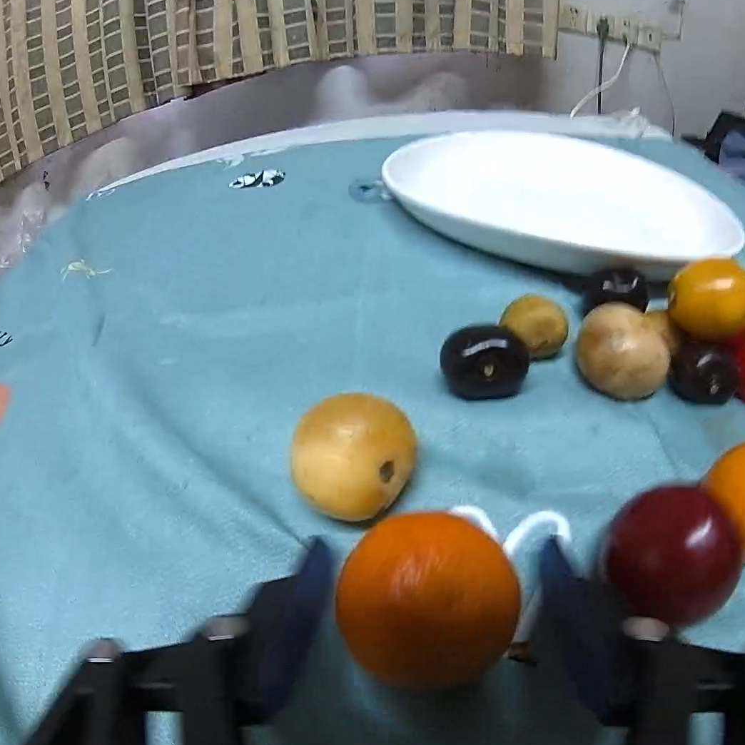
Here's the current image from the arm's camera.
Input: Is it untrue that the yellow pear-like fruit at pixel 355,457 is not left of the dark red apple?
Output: yes
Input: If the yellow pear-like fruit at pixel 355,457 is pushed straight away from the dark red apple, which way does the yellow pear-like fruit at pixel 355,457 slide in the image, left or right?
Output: left
